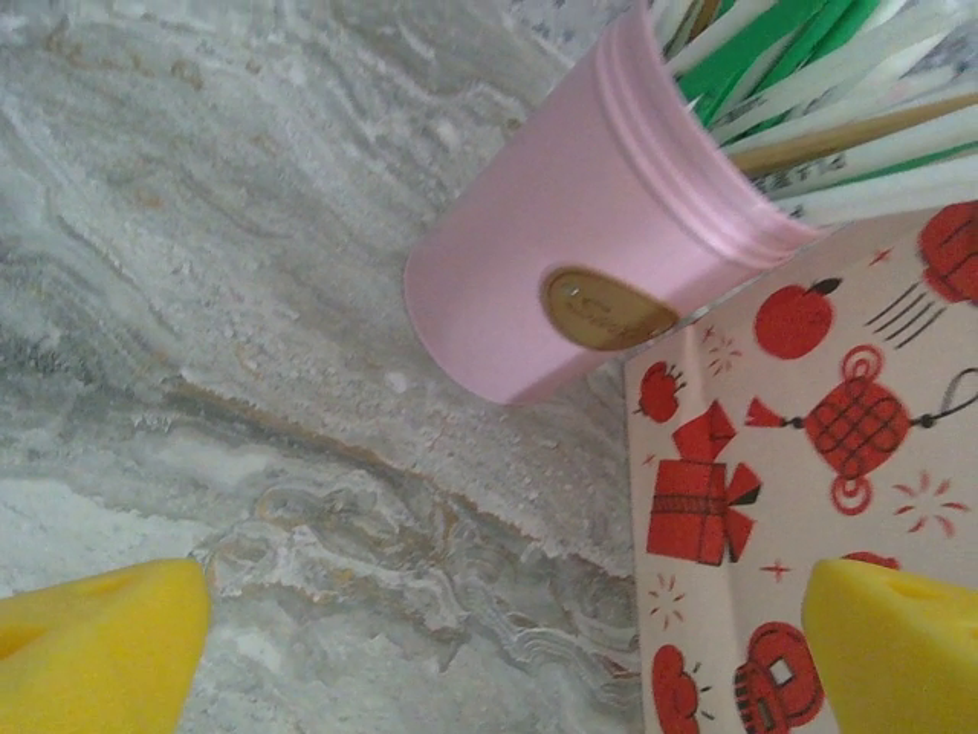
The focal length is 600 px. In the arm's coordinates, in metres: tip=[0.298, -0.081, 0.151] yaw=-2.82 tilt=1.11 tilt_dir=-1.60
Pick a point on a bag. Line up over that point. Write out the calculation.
Bag: pixel (795, 490)
Where the gripper would land: (260, 662)
Error right in the picture ≈ 0.171 m
Error up in the picture ≈ 0.065 m
Picture right, in the arm's axes = (cos(yaw), sin(yaw)) = (cos(-2.82), sin(-2.82)) = (-0.949, -0.316)
Picture up, in the arm's axes = (-sin(yaw), cos(yaw)) = (0.316, -0.949)
Move = error right × picture right + error up × picture up = 0.171 × (-0.949, -0.316) + 0.065 × (0.316, -0.949) = (-0.142, -0.116) m
Target = tip + move = (0.298, -0.081) + (-0.142, -0.116) = (0.156, -0.197) m
Distance to move = √((-0.142)² + (-0.116)²) = 0.183 m
Lined up to begin with (within 0.02 m)? 0.183 ≥ 0.02, so no
